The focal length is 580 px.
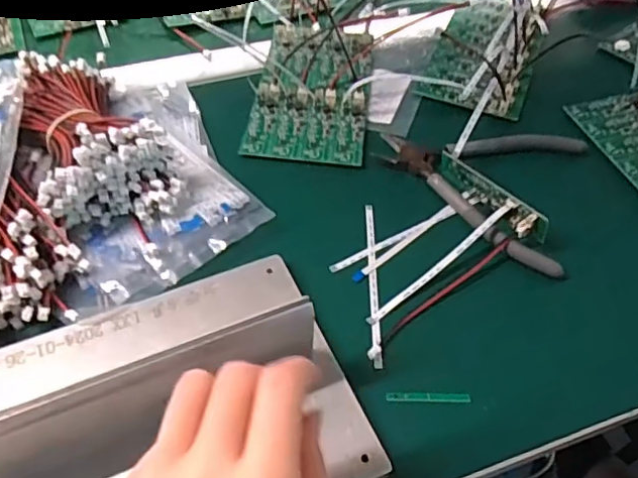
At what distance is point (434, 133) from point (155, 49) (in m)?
0.256

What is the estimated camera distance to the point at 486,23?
52.4 cm

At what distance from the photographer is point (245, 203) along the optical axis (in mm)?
371

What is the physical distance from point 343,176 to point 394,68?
0.457ft

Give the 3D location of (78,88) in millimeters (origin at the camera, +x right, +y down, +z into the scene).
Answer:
(-164, -103, 390)

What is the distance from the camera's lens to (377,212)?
38.7cm

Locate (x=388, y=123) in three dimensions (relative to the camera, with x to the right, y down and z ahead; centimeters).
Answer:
(5.3, -8.9, 44.3)

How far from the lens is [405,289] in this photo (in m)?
0.347

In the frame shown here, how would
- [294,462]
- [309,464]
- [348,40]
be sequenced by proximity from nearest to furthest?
[294,462] < [309,464] < [348,40]

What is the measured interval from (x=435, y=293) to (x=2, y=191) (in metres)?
0.262

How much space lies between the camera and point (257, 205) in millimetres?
372

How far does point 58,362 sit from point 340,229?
0.604 feet

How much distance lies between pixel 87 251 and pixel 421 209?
0.216m

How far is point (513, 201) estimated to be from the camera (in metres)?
0.363

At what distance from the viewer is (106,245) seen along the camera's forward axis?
0.348 meters

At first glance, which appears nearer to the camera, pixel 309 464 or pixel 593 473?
pixel 309 464

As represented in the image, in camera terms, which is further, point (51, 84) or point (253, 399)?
point (51, 84)

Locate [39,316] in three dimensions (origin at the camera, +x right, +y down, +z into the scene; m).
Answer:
(-0.155, 0.043, 0.318)

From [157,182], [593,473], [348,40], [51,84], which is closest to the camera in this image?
[157,182]

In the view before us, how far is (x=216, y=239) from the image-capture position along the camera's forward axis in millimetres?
348

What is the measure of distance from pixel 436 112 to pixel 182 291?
24.7 cm

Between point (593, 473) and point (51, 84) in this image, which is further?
point (593, 473)

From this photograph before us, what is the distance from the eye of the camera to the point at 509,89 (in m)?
0.463
